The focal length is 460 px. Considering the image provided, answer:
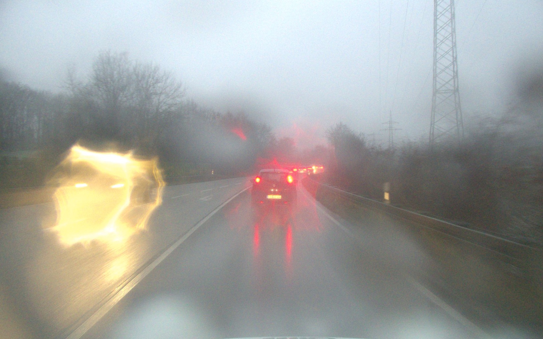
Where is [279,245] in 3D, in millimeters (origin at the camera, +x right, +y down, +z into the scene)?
(262, 2434, 15418)

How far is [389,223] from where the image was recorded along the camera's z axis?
40.3ft

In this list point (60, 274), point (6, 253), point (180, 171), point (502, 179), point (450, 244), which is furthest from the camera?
point (180, 171)

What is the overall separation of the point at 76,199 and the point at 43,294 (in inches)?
665

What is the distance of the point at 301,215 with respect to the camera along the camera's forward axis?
15.3 metres

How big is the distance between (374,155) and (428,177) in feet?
42.6

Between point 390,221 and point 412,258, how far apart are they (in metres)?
5.37

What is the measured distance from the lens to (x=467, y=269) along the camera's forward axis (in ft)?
22.9

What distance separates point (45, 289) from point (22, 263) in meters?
1.90

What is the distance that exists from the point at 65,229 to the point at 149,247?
147 inches

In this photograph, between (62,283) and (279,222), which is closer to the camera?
(62,283)

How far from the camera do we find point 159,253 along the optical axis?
821 cm

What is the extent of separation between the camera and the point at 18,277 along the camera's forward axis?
6392 mm

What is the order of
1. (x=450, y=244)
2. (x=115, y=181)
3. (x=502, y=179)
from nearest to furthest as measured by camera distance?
(x=450, y=244) < (x=502, y=179) < (x=115, y=181)

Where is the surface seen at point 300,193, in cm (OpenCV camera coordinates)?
(96, 76, 1535)

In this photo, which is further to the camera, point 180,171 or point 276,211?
point 180,171

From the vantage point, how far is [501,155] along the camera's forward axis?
44.1 ft

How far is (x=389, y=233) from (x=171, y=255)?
526 cm

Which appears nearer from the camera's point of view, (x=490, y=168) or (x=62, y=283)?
(x=62, y=283)

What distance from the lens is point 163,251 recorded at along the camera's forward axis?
8.08 m

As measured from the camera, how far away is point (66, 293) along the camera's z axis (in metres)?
5.65

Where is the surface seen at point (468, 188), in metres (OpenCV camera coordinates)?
(5.88, 0.55, 13.78)

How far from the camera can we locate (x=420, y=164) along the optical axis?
19.8 meters
